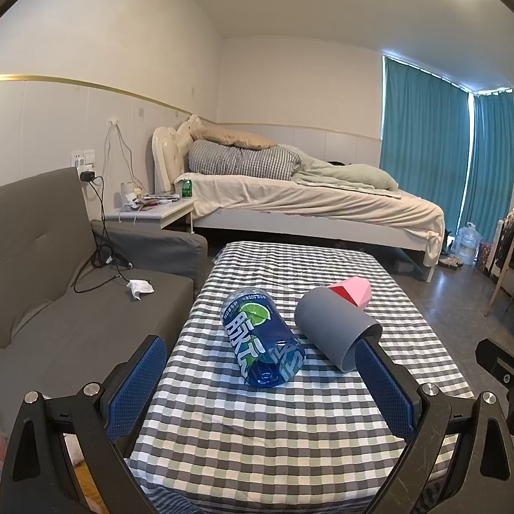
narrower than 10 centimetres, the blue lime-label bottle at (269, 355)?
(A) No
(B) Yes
(B) Yes
